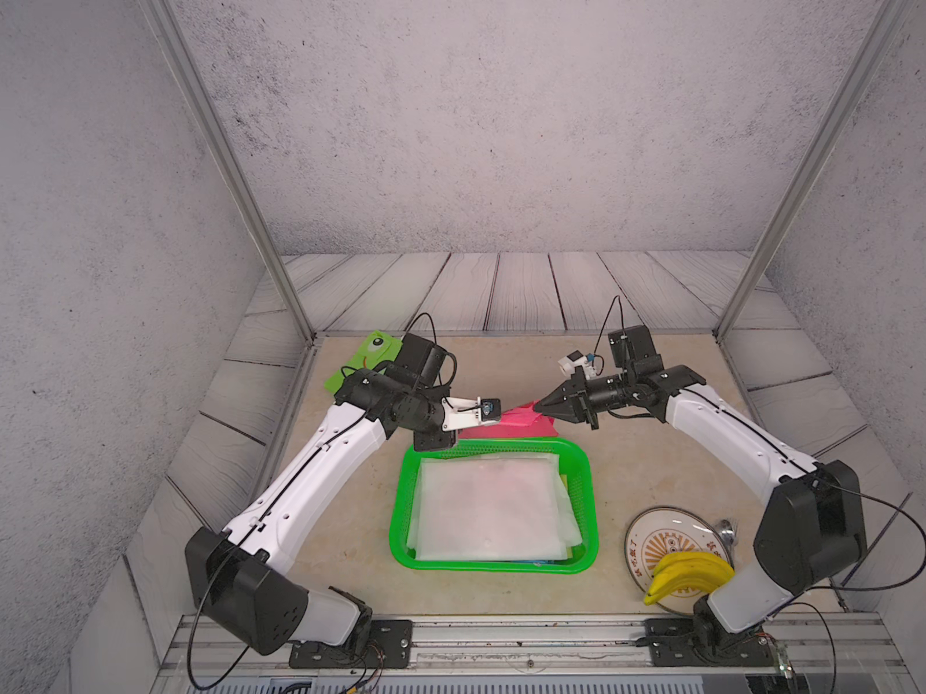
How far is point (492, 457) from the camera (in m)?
0.90
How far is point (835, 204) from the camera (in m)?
0.86
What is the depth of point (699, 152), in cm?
89.7
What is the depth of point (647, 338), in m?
0.68
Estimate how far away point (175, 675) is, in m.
0.72
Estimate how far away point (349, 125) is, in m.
0.86
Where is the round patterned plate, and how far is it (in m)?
(656, 534), 0.865 m
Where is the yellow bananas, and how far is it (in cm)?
(679, 572), 75.3 cm
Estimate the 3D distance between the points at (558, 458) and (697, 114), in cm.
72.7
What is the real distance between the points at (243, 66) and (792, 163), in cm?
108.5
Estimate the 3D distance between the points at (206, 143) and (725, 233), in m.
1.13
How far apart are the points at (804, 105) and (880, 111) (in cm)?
12.1
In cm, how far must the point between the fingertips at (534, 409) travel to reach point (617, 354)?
17.3
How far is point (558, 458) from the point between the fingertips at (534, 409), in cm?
17.8
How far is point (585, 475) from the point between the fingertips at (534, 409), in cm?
20.0
